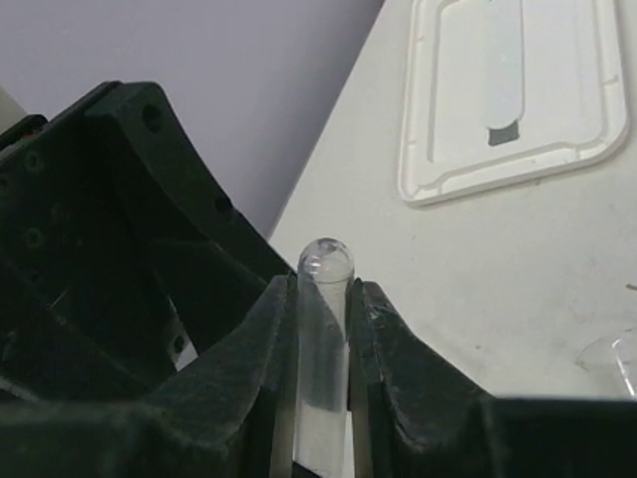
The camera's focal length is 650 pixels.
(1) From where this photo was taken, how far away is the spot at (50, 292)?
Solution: 160 mm.
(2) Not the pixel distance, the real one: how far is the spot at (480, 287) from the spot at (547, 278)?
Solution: 57 mm.
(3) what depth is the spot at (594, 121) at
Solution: 521 mm.
